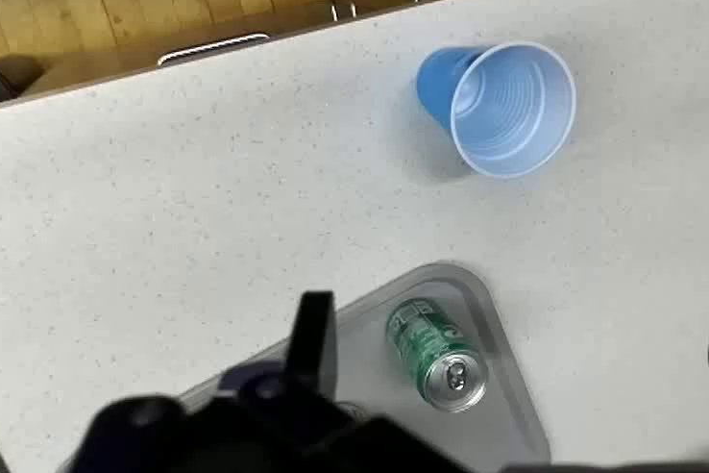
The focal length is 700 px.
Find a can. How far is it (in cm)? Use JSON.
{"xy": [444, 365], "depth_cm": 53.2}
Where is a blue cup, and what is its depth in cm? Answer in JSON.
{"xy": [495, 91], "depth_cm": 54.8}
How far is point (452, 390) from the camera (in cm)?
53.6
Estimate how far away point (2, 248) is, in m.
0.51
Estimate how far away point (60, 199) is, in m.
0.51
